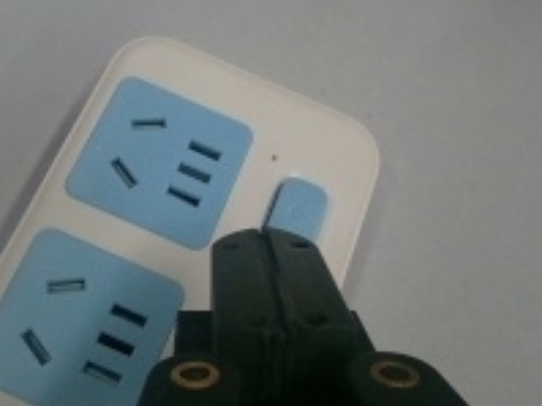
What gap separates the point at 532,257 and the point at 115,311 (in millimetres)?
126

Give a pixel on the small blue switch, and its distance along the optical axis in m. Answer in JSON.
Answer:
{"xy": [295, 205], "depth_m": 0.139}

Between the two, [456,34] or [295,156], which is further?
[456,34]

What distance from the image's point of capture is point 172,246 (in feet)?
0.423

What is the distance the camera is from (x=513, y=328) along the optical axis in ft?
0.571

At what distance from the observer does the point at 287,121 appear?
0.148 m

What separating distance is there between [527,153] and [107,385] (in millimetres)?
149

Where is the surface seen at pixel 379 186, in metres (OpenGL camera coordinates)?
(0.031, 0.004, -0.180)

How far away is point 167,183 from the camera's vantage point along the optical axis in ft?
0.440

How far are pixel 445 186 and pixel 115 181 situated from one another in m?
0.103

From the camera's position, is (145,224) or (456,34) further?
(456,34)

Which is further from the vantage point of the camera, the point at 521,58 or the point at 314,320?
the point at 521,58

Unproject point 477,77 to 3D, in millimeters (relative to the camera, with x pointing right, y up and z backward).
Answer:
(66, 40, -204)

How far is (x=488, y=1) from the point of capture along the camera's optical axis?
0.217 m

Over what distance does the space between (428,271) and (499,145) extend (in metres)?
0.050

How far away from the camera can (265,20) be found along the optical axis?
7.58 inches

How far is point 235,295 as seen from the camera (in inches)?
3.23

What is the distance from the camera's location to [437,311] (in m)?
0.170
